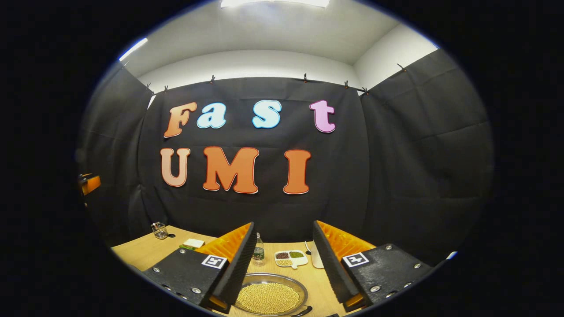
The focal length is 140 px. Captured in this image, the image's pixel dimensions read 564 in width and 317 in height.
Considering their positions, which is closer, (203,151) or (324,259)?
(324,259)

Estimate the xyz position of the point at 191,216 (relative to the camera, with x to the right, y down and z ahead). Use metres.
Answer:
(-0.658, 0.446, 0.788)

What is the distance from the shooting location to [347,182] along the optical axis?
2.962 feet

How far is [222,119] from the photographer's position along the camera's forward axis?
3.034ft

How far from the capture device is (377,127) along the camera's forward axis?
2.843 ft

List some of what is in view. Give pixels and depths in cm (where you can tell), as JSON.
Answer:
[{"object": "divided dish", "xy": [290, 258], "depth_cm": 54.2}, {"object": "table", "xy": [141, 251]}, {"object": "white jug", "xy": [315, 259], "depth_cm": 45.8}, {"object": "bottle", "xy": [259, 254], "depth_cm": 47.9}]

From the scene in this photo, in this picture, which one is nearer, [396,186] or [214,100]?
[396,186]

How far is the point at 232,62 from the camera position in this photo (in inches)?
64.82

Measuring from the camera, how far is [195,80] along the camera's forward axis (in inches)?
53.74

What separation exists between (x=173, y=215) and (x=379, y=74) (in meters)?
2.845

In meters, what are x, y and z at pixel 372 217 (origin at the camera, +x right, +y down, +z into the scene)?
(0.615, 0.432, 0.764)

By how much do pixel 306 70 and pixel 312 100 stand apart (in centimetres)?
125.7

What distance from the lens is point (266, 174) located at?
882 millimetres

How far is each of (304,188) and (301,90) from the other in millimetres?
868

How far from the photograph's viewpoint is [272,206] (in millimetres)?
862

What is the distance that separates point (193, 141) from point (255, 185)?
58.8cm

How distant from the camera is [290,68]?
5.559 ft

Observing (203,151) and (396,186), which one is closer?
(396,186)
